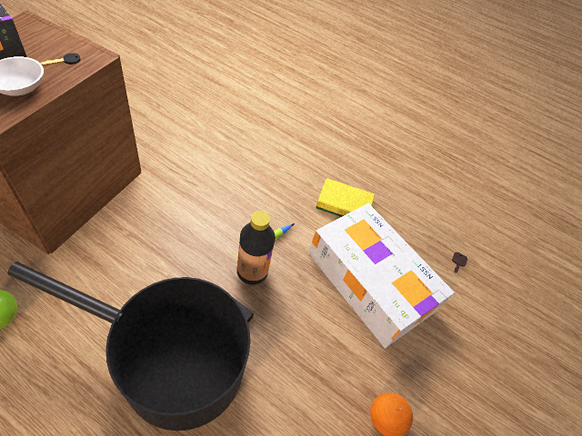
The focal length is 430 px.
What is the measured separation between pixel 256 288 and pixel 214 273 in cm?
8.5

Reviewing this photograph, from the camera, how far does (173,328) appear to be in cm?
72.3

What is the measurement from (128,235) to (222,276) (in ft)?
0.663

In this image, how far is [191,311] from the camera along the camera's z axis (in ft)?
2.448

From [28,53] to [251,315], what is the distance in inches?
22.16

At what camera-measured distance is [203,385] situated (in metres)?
0.676

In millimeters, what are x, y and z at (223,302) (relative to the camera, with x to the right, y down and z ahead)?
(-109, 136, 685)

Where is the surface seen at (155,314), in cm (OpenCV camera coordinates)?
(-22.9, 16.3, 71.3)

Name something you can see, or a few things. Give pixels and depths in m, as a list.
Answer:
- bottle [255,249]: 0.705 m
- box [378,273]: 0.760 m
- bowl [14,75]: 0.624 m
- key [65,59]: 0.667 m

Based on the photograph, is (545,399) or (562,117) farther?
(562,117)

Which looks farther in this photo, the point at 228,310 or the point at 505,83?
the point at 505,83

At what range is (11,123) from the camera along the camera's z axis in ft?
1.884

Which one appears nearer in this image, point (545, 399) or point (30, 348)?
point (30, 348)

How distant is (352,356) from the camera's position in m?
0.748

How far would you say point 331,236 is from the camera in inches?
31.19

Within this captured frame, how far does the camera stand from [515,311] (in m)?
0.853

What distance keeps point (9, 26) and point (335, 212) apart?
649 millimetres

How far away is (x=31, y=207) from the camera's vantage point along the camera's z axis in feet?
2.211
